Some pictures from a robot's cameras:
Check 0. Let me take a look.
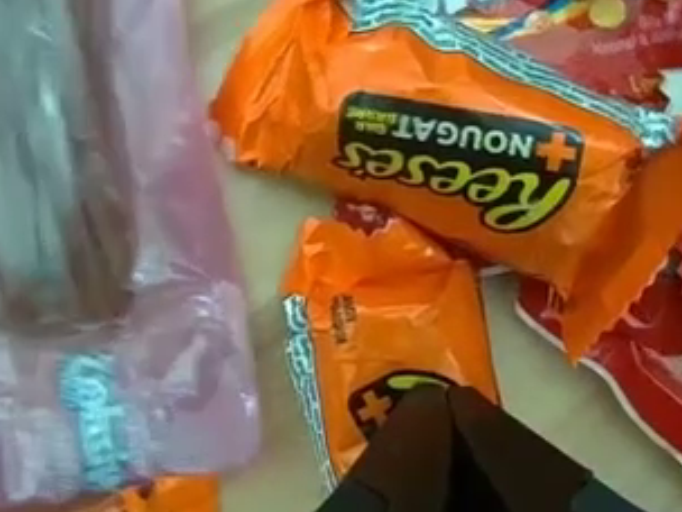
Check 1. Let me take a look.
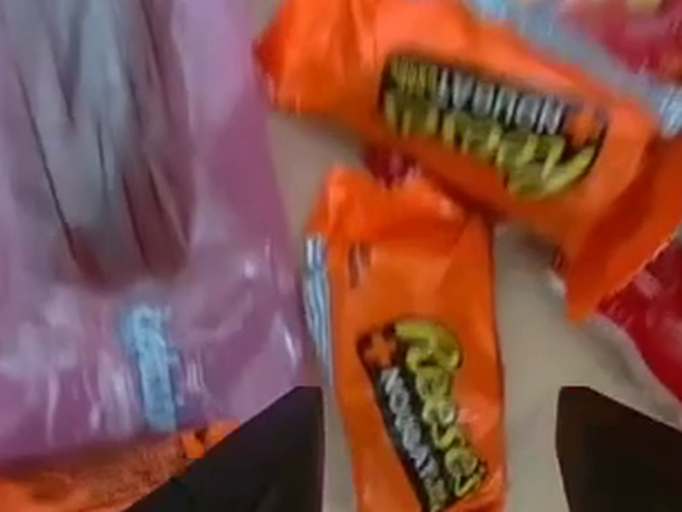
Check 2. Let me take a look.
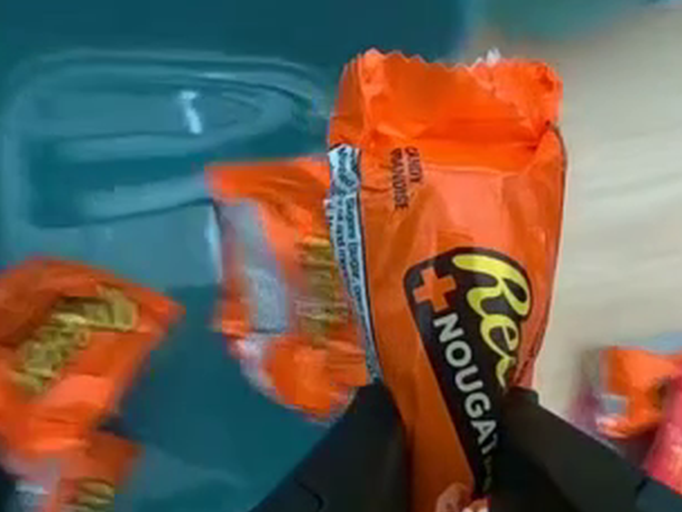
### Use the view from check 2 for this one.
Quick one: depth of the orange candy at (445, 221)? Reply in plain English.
The depth of the orange candy at (445, 221) is 93 millimetres.

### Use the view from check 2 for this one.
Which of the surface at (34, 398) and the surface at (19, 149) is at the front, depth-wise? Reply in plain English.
The surface at (34, 398) and the surface at (19, 149) differ in depth, and the closer of them is the surface at (34, 398).

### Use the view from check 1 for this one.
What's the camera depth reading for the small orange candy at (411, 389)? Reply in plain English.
The range from the camera to the small orange candy at (411, 389) is 114 millimetres.

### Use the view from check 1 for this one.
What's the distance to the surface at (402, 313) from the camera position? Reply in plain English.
The surface at (402, 313) appears at a camera distance of 115 millimetres.

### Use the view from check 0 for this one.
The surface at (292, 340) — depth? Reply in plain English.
From where the picture was taken, the surface at (292, 340) is about 113 millimetres away.

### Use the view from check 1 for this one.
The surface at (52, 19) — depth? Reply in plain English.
The range from the camera to the surface at (52, 19) is 115 millimetres.

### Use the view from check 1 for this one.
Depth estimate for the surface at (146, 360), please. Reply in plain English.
From where the picture was taken, the surface at (146, 360) is about 123 millimetres away.

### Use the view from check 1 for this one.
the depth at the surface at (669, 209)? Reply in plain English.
Seen from the camera, the surface at (669, 209) lies at a depth of 109 millimetres.

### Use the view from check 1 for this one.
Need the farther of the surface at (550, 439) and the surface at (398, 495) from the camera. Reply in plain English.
Comparing how far the surface at (550, 439) and the surface at (398, 495) are from the camera, the farther is the surface at (550, 439).

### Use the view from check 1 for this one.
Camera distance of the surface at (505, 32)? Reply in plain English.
From where the picture was taken, the surface at (505, 32) is about 107 millimetres away.

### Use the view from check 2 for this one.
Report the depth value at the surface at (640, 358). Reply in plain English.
The surface at (640, 358) has a depth from the camera of 246 millimetres.

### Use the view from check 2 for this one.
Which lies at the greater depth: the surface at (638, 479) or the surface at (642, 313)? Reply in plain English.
Comparing the surface at (638, 479) with the surface at (642, 313), the object at greater depth is the surface at (642, 313).

